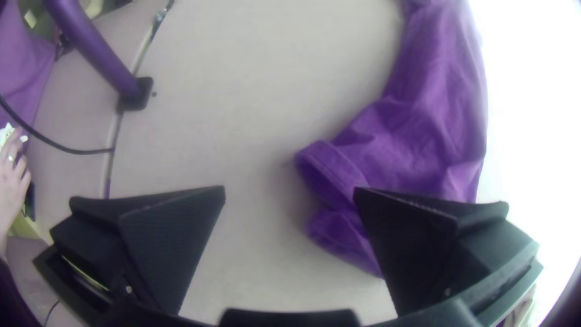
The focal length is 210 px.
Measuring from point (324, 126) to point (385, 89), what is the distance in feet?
0.32

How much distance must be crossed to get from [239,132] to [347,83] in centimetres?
13.4

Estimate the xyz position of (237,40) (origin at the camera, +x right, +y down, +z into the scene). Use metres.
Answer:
(-0.070, -0.128, 0.243)

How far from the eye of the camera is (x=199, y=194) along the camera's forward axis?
0.08 meters

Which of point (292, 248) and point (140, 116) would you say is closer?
point (292, 248)

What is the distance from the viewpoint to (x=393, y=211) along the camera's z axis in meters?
0.07

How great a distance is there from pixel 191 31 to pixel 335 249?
1.061 ft

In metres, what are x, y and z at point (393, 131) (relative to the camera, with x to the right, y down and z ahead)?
(0.105, -0.007, 0.196)

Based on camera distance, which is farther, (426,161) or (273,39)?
(273,39)

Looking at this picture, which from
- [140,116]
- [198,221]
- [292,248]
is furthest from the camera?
[140,116]

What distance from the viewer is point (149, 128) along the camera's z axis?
0.20 metres

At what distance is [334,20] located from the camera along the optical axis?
271 millimetres

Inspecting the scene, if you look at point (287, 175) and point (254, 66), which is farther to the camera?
point (254, 66)

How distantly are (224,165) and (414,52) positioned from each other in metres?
0.28

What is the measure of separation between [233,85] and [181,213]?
0.18 m

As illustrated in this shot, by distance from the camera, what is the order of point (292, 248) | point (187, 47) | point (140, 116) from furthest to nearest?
point (187, 47) > point (140, 116) > point (292, 248)

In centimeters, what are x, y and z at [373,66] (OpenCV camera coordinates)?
(10.9, -9.5, 24.7)

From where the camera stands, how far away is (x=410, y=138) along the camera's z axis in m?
0.19

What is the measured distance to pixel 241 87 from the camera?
0.22 meters

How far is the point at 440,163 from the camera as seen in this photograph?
175 mm

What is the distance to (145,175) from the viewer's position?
0.588ft

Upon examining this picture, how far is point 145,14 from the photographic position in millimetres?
263

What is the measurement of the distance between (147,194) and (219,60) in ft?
0.57
